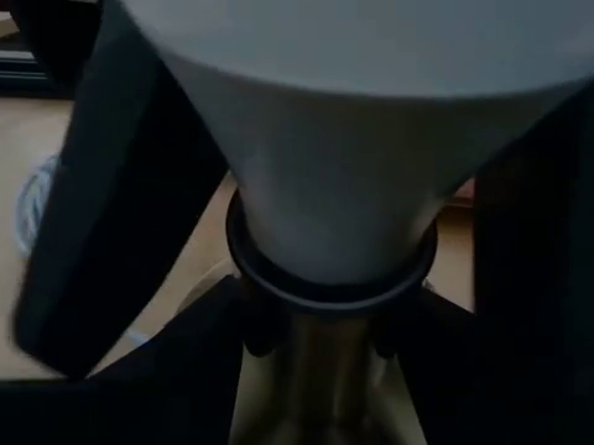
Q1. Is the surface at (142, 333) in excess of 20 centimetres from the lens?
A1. No

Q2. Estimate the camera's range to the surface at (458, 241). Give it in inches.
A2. 8.9 inches, roughly.

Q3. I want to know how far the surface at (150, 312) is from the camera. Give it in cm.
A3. The depth is 17.2 centimetres.

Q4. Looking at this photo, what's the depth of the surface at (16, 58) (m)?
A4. It's 0.421 metres away.

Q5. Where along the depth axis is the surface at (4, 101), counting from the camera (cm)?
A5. The camera is 37.3 centimetres from the surface at (4, 101).

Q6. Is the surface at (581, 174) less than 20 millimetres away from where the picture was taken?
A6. No

